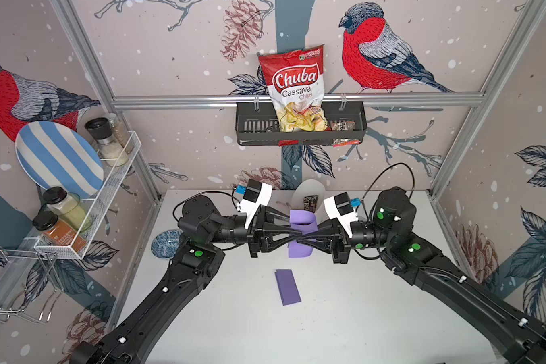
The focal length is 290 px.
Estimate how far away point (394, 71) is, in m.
0.92
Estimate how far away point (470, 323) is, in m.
0.48
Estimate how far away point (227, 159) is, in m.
1.16
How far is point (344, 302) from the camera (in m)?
0.94
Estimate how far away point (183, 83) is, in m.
0.92
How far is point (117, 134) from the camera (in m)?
0.86
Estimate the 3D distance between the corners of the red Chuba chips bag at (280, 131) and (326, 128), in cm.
14.3
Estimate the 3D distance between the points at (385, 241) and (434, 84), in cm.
66.3
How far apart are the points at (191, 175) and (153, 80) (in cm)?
39.5
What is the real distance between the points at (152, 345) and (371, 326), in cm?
64.4
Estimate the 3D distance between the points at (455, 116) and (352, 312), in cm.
77.8
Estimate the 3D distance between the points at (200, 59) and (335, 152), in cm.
58.6
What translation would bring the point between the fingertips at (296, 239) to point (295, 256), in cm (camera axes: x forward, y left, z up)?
2.5, 0.0, -3.9
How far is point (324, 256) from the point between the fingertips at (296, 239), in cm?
7.1
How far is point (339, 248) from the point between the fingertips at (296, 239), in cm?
9.0
